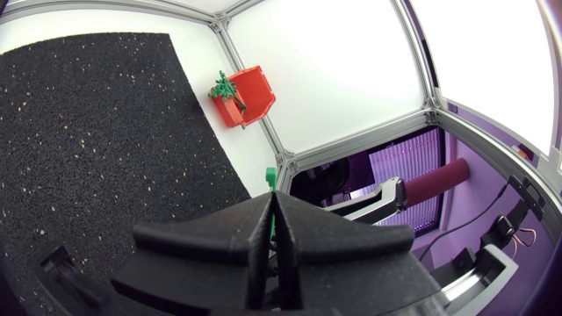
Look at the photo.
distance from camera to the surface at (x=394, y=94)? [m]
0.718 m.
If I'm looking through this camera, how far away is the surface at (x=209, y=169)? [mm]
433 mm.
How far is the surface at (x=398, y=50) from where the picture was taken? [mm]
640 mm.
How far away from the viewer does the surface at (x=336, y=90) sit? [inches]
30.3 in.
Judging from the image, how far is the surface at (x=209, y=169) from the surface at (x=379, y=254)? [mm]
432 mm.
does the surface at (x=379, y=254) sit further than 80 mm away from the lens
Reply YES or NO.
NO.
